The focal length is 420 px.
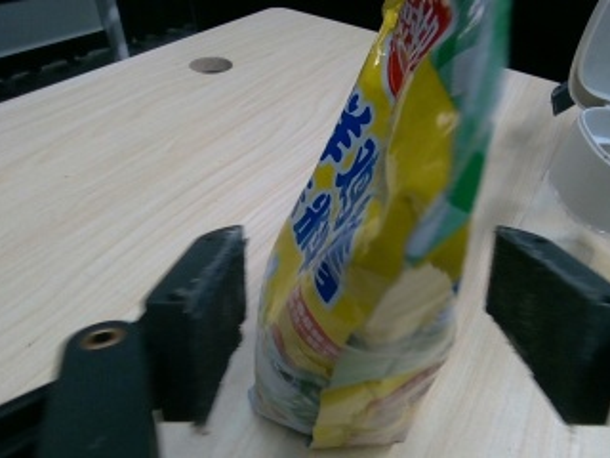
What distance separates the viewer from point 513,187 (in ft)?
1.129

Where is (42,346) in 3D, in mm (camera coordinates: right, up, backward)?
(-137, -62, -226)

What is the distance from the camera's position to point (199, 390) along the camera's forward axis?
7.3 centimetres

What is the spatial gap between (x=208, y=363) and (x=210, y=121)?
0.356 metres

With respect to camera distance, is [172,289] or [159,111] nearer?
[172,289]

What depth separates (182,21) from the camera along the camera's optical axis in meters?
2.392

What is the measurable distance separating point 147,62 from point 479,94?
49.4 centimetres

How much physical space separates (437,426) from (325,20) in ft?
1.980

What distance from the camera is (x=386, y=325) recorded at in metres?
0.094

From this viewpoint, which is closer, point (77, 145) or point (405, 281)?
point (405, 281)

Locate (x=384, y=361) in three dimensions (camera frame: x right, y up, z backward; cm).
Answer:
(2.4, -4.0, -12.4)

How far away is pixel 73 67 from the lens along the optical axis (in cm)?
199.0

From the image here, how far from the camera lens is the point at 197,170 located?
343 mm

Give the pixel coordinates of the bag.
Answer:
(376,237)

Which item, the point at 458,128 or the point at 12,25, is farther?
the point at 12,25

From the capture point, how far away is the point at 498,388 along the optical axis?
213mm

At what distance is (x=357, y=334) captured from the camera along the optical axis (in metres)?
0.103

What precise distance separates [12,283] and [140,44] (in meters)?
2.323
